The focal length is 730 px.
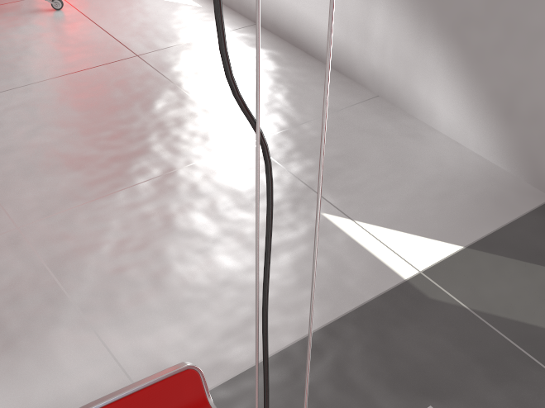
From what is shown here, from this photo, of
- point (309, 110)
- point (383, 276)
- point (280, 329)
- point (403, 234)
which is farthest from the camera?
point (309, 110)

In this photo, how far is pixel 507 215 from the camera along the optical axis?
4087 mm

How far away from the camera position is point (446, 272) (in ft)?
12.1

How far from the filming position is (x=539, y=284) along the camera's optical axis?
3634 millimetres

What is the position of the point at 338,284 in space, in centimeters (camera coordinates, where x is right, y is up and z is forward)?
(33, -40, 362)

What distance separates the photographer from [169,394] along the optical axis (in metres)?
2.08

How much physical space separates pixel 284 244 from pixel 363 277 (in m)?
0.47

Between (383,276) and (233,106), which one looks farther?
(233,106)

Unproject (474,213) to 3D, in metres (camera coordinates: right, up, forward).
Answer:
(1.14, -0.05, 4.10)

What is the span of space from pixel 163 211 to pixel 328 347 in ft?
4.28

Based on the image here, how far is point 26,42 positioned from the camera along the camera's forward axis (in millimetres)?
5761

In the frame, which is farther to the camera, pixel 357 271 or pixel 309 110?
pixel 309 110

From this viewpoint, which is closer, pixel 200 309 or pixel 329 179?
pixel 200 309

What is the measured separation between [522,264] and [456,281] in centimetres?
40

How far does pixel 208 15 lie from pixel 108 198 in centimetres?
266

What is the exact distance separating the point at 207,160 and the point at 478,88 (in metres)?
1.71

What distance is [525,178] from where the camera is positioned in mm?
4348

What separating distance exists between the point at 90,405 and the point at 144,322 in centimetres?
141

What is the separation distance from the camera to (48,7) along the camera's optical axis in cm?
632

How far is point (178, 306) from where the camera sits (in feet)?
11.4

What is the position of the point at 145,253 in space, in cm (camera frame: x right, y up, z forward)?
(-65, -25, 379)

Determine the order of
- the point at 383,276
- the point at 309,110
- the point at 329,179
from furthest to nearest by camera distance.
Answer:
the point at 309,110 > the point at 329,179 > the point at 383,276

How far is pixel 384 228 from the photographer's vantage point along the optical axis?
13.1 feet
